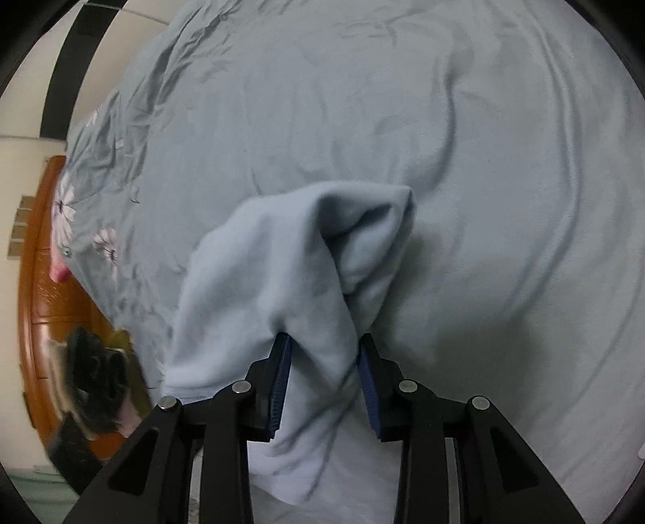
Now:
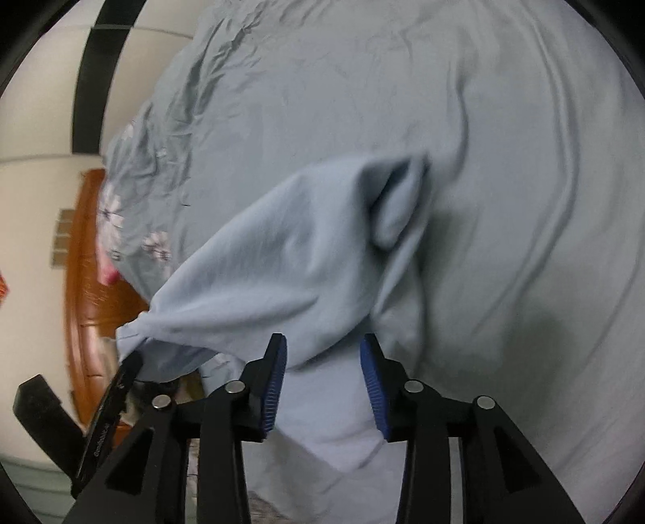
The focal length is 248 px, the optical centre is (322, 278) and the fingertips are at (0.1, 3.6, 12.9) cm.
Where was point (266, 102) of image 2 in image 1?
[229, 93]
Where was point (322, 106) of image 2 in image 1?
[286, 97]
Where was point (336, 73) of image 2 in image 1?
[309, 62]
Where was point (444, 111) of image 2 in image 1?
[430, 105]
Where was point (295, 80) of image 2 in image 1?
[263, 70]
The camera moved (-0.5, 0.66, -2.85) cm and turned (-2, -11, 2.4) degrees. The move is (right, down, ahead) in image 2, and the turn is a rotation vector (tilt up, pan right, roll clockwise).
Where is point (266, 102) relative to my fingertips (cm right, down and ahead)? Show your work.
Same point in image 1: (229, 93)
Lens distortion: too large to triangulate
Estimated depth ~ 21.9 cm
Right of the camera ~ -6.2 cm
Down from the camera ~ -19.6 cm
Offset = (right, down, depth) - fingertips = (-6.2, -19.6, 21.9) - (0.1, 3.6, 12.9) = (-6.3, -23.2, 9.0) cm
Is that point where the fingertips would close? no
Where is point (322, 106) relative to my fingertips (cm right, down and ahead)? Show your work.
Same point in image 1: (286, 97)
Lens distortion: too large to triangulate
Estimated depth ~ 16.5 cm
Right of the camera ~ 0.0 cm
Down from the camera ~ -13.9 cm
Offset = (right, down, depth) - fingertips = (0.0, -13.9, 16.5) - (0.1, 3.6, 12.9) = (-0.1, -17.5, 3.6) cm
Is that point where the fingertips would close? no
